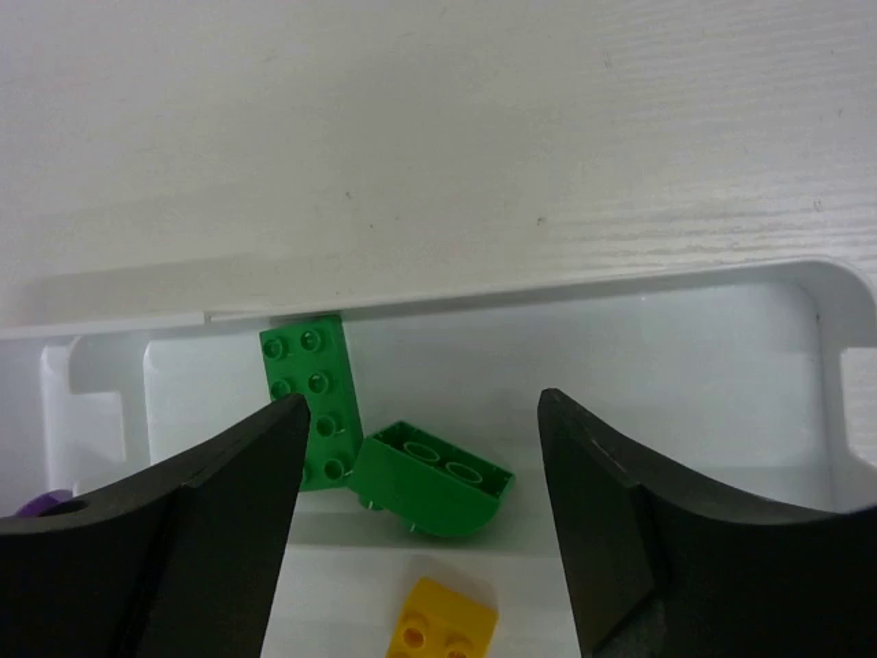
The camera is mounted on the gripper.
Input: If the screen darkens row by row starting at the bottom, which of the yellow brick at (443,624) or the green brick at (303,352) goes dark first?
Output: The yellow brick
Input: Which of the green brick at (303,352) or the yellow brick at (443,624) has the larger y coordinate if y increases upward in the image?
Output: The green brick
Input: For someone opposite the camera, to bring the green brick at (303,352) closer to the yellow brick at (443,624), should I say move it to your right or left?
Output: Left
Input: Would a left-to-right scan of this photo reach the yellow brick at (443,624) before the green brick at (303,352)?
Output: No
